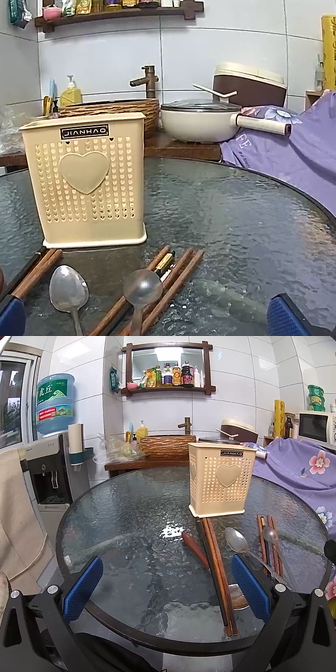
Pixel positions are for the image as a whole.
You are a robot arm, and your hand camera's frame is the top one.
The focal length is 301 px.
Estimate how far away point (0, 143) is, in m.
1.008
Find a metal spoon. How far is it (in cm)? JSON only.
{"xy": [74, 315], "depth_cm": 24.9}
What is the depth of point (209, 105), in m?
0.932
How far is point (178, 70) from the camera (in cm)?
124.8
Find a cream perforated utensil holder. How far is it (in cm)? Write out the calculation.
Position in the image: (89, 183)
Edges: (32, 184), (143, 177)
Size in the image = sqrt((143 - 32)^2 + (184 - 177)^2) = 111 px
Real size ≈ 13.2 cm
Depth = focal length * real size / size in the image = 301 * 13.2 / 111 = 35.8 cm
